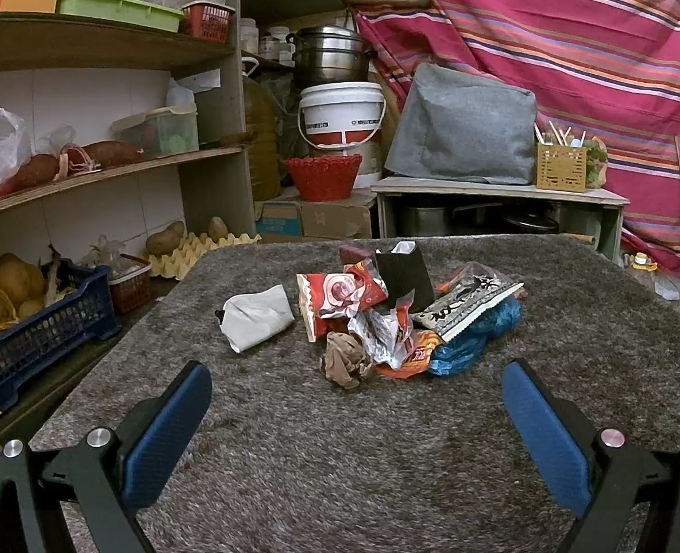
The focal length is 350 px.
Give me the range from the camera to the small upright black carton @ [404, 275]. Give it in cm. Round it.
38 cm
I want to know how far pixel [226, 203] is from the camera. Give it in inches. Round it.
40 in
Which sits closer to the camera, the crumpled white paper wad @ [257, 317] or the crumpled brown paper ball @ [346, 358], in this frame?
the crumpled brown paper ball
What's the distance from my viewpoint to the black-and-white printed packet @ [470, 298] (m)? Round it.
0.32 m
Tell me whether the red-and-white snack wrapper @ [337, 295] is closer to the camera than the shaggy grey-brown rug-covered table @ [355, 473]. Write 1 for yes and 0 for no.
0
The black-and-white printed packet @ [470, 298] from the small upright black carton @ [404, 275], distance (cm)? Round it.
8 cm
